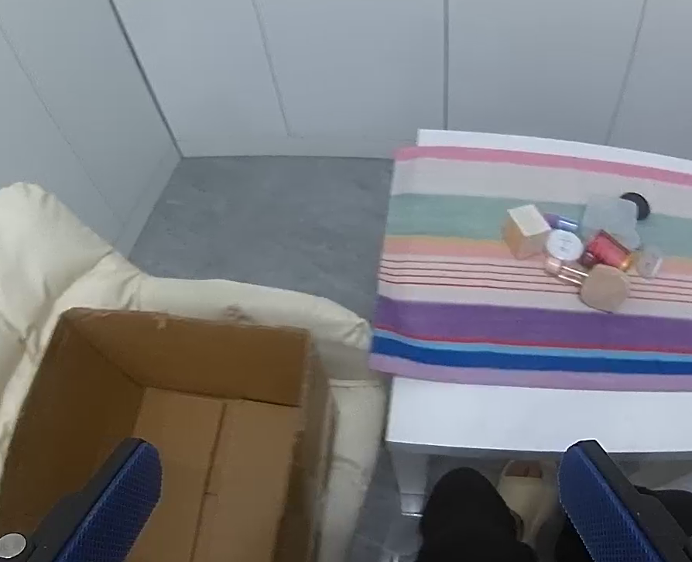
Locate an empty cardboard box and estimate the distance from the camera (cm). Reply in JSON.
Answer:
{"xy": [176, 443], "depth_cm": 58.0}

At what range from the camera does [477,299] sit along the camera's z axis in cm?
60.7

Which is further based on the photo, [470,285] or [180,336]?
[470,285]

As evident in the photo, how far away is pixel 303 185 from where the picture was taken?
1.402 meters

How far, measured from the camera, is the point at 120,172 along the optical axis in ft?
4.158

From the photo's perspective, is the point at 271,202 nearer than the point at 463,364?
No

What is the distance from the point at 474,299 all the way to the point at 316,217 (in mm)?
782

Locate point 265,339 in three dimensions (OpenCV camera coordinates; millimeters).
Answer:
(-75, 54, 437)

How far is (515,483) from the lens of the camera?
0.788 meters

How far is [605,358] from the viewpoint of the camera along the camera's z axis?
53.6 cm

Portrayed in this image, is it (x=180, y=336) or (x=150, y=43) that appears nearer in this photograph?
(x=180, y=336)

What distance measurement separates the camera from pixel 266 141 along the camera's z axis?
1.454 m

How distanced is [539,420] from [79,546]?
53.4cm

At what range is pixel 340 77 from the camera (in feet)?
3.943

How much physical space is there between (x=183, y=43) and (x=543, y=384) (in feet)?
4.070

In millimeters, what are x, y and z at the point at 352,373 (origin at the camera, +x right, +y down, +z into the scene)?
(8, 116, 588)

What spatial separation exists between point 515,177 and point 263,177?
2.991 feet

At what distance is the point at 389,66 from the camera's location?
114.3 centimetres
